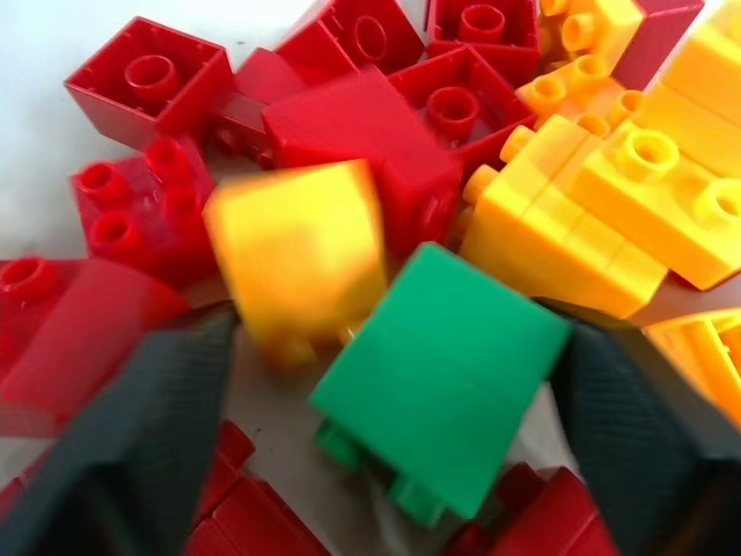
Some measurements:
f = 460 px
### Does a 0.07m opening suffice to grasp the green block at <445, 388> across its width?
yes

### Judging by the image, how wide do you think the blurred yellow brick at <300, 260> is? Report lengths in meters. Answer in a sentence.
To fit around the blurred yellow brick at <300, 260>, the fingers should spread 0.032m.

